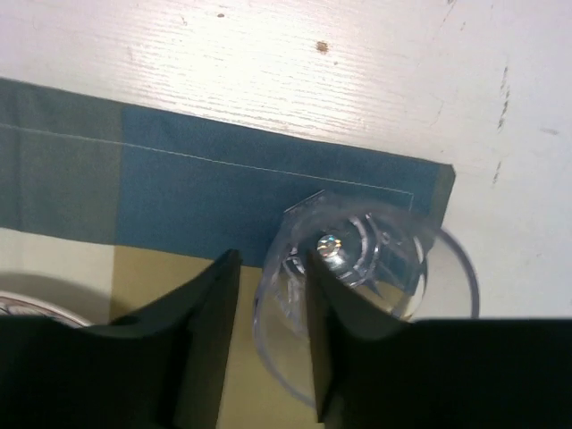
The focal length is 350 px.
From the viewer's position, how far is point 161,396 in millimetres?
63

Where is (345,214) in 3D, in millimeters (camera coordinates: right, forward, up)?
(35, 206, 3)

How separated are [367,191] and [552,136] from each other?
0.116 meters

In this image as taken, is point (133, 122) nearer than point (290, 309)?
Yes

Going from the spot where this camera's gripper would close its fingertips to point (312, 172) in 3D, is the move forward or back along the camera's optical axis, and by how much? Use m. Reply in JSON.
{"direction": "forward", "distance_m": 0.053}

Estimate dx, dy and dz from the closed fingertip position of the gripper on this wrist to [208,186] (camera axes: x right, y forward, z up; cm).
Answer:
(-3.8, 5.1, 3.6)

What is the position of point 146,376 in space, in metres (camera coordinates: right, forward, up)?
(-0.022, 0.054, -0.025)

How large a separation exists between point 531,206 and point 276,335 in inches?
7.05

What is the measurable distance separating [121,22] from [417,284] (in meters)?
0.226

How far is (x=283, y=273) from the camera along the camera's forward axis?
8.43 inches

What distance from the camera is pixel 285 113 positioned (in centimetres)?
19.5

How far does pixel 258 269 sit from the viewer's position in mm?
213

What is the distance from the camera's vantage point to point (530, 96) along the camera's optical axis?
0.659 feet

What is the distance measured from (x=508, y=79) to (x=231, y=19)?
15.9 centimetres

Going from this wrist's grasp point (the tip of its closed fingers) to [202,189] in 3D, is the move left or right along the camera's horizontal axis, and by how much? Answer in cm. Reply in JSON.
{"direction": "left", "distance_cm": 4.2}

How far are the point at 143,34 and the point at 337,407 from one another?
196 millimetres

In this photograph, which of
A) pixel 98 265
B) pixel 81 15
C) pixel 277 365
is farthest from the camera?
pixel 277 365

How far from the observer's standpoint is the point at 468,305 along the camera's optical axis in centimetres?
22.7

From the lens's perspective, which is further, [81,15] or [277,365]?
[277,365]

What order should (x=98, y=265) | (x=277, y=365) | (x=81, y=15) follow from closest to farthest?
(x=81, y=15) → (x=98, y=265) → (x=277, y=365)

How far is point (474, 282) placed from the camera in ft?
0.734

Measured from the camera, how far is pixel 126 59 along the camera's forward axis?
7.27 inches

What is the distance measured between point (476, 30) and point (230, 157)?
0.154 m

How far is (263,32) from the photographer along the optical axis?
0.186m

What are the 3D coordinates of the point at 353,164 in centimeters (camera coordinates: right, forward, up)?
(3.9, 20.2, 3.2)

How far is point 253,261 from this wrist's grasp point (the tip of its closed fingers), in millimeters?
64

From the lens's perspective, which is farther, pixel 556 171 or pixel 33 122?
pixel 556 171
